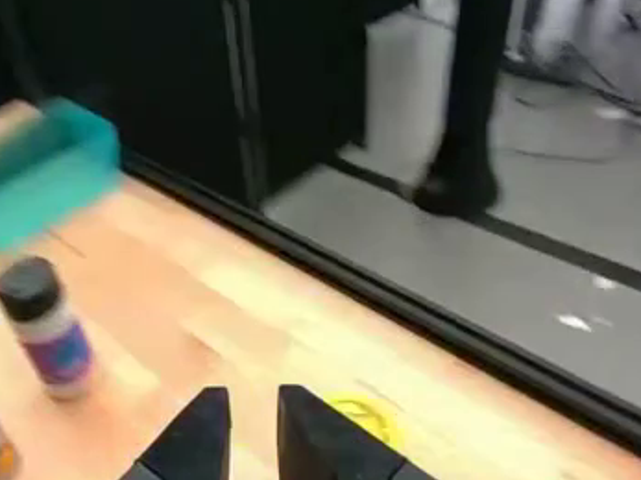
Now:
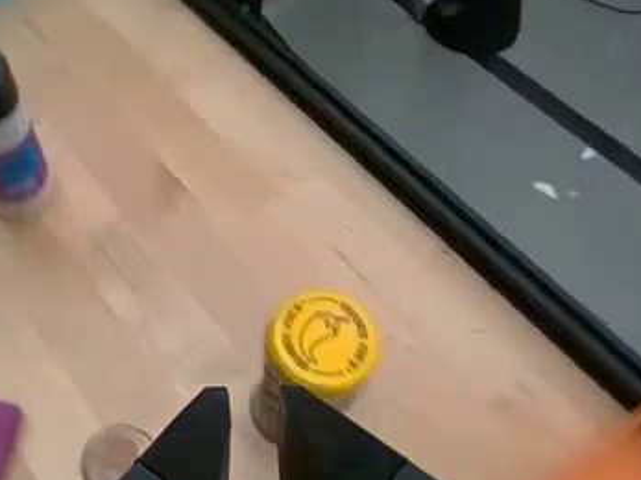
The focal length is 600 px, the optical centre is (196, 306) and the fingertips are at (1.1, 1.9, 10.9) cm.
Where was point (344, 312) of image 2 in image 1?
[363, 411]
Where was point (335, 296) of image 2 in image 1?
[355, 400]
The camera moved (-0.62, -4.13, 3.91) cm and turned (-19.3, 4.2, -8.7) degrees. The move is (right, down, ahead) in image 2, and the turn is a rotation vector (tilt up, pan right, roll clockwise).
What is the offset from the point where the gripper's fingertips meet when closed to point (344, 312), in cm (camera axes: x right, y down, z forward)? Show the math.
Match in image 1: (363, 411)
Lens distortion: small
With the camera's turn undone = (363, 411) rotated by (19.3, -4.2, 8.7) degrees = (313, 228)
Shift in y = 228 - 312 = -84 px
Pixels from centre = 228 - 306 = -78 px
Depth = (focal length × move down - pixels from centre × move ahead) / shift = (600 × (-4.13) - (-78) × 3.91) / (-84) = (-2478 - (-304.98)) / (-84) = -2173.02 / (-84) = 25.9 cm
Right of the camera = (x - centre x) × depth / focal length = (344 - 196) × 25.9 / 600 = 6.4 cm
Down from the camera = (y - centre y) × depth / focal length = (312 - 306) × 25.9 / 600 = 0.3 cm
Offset = (right, down, depth) - fingertips = (6.4, 0.3, 25.9) - (1.1, 1.9, 10.9) = (5.3, -1.6, 15.0) cm
Between the fingers? no
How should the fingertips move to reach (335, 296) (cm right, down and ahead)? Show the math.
Match in image 1: (355, 400)
Lens distortion: small
With the camera's turn undone = (355, 400) rotated by (19.3, -4.2, 8.7) degrees = (308, 216)
Shift in y = 216 - 296 = -80 px
Pixels from centre = 216 - 306 = -90 px
Depth = (focal length × move down - pixels from centre × move ahead) / shift = (600 × (-4.13) - (-90) × 3.91) / (-80) = (-2478 - (-351.9)) / (-80) = -2126.1 / (-80) = 26.6 cm
Right of the camera = (x - centre x) × depth / focal length = (335 - 196) × 26.6 / 600 = 6.2 cm
Down from the camera = (y - centre y) × depth / focal length = (296 - 306) × 26.6 / 600 = -0.4 cm
Offset = (right, down, depth) - fingertips = (6.2, -0.4, 26.6) - (1.1, 1.9, 10.9) = (5.1, -2.3, 15.7) cm
Between the fingers? no
